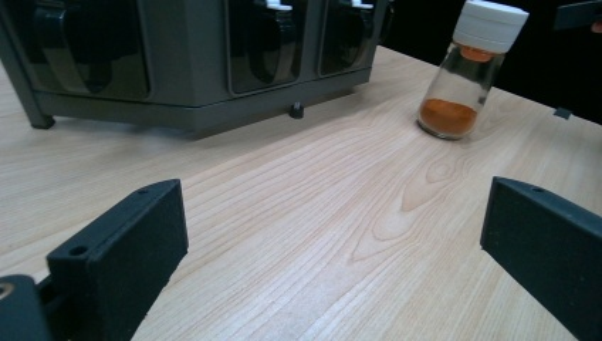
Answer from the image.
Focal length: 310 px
Depth reading at pixel x=111, y=111? Reply in plain English.
In camera coordinates, pixel x=111, y=111 has a depth of 248 mm.
What is the depth value of pixel x=127, y=168? Reply in plain English.
From where the picture was taken, pixel x=127, y=168 is about 231 mm away.
Depth to pixel x=274, y=195, please. Reply in plain English.
The camera is separated from pixel x=274, y=195 by 229 mm.
